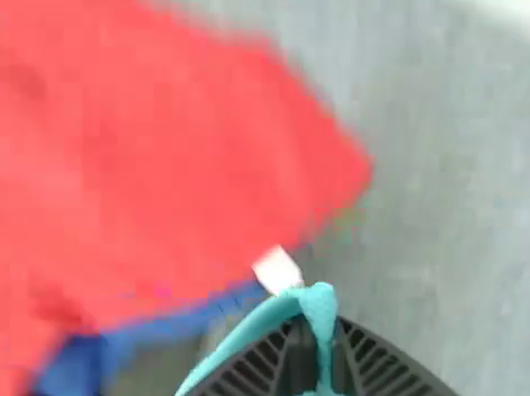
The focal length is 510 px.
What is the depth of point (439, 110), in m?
0.24
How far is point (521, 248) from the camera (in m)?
0.26
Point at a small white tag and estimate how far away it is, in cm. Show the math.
Pixel: (280, 269)
Opposite edges: (264, 286), (295, 262)
Apparent size = √((295 - 264)² + (286 - 262)²) = 39 px
Physical size ≈ 1.7 cm
Distance from the camera = focal length × physical size / apparent size = 510 × 1.7 / 39 = 22.2 cm
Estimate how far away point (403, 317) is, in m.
0.24
